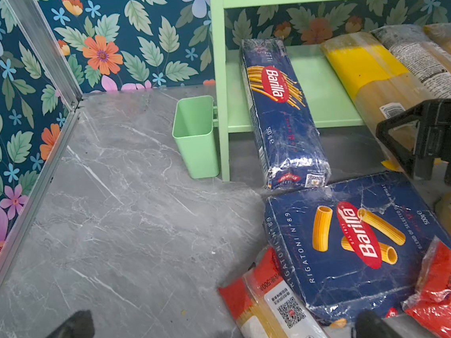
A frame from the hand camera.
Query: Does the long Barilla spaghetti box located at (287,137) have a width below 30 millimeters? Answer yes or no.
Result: No
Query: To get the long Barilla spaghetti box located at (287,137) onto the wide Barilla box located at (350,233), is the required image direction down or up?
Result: Down
